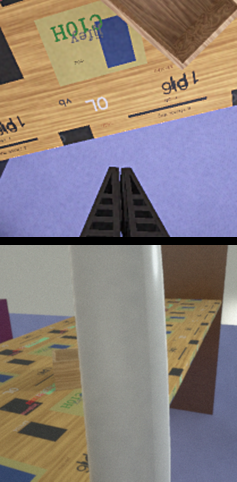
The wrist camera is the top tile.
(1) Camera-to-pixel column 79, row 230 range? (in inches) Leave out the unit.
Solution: 75.8
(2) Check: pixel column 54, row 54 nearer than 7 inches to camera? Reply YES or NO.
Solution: NO.
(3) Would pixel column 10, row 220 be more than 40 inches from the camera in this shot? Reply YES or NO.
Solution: YES.
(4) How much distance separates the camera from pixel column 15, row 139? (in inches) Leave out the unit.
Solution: 18.4
